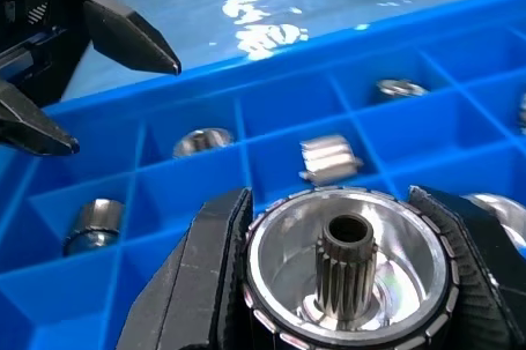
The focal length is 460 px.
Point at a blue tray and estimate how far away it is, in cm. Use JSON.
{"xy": [17, 321], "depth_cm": 18.4}
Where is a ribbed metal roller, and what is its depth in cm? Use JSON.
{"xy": [350, 280], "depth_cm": 6.7}
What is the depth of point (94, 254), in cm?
17.9
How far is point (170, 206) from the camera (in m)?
0.226
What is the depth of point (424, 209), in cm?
8.7
